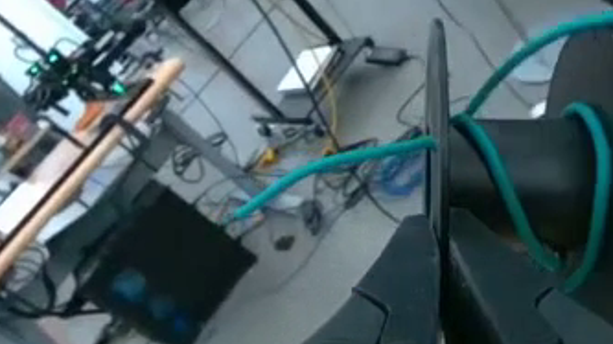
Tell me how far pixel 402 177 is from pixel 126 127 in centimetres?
95.6

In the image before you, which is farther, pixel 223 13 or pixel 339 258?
pixel 223 13

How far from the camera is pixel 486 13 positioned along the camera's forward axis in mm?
2438

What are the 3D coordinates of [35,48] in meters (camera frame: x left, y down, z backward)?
(1.094, -0.509, -2.565)

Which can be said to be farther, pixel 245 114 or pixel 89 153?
pixel 245 114

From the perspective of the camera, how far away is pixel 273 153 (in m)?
2.99

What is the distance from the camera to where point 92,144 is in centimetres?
211.3

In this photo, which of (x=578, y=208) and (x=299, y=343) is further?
(x=299, y=343)

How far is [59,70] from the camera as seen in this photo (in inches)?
93.06

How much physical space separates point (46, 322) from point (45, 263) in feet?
1.17

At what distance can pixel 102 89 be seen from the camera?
2432 millimetres

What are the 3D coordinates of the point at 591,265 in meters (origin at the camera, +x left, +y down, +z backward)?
(-0.062, 0.021, -0.124)

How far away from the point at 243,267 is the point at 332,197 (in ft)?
1.55

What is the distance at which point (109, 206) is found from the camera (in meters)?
2.33

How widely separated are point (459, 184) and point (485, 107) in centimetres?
198.5

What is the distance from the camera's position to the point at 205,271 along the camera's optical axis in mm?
2419

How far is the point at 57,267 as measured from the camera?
2.33 meters

